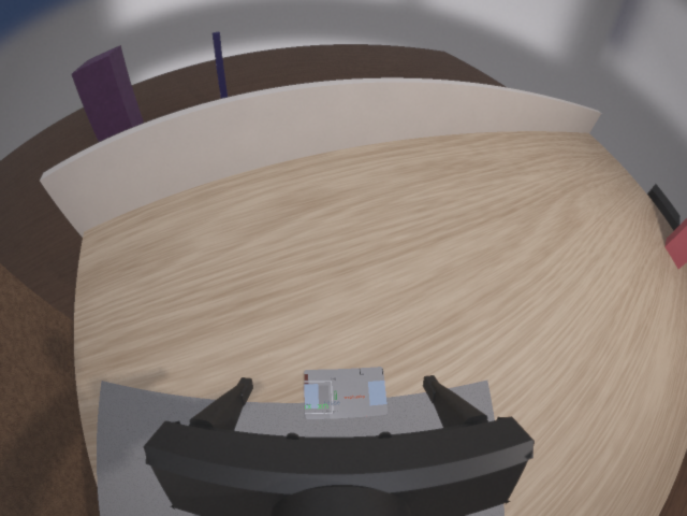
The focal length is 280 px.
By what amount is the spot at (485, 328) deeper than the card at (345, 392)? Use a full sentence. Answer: The spot at (485, 328) is farther from the camera than the card at (345, 392) by 5.5 cm.
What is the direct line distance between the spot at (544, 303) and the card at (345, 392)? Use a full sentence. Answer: The vector from the spot at (544, 303) to the card at (345, 392) has a length of 33.0 cm.
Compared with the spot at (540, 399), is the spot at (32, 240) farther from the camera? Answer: yes
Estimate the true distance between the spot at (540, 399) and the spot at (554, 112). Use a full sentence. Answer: A string stretched from the spot at (540, 399) to the spot at (554, 112) would measure 91.9 cm.
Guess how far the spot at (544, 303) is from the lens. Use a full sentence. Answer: In camera coordinates, the spot at (544, 303) has a depth of 35.2 cm.
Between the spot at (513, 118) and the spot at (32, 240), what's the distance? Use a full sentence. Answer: The estimated distance from the spot at (32, 240) to the spot at (513, 118) is 286.4 cm.
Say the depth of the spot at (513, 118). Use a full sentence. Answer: The spot at (513, 118) sits 62.5 cm from the camera.
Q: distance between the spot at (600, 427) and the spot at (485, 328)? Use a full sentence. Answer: The vector from the spot at (600, 427) to the spot at (485, 328) has a length of 27.8 cm.
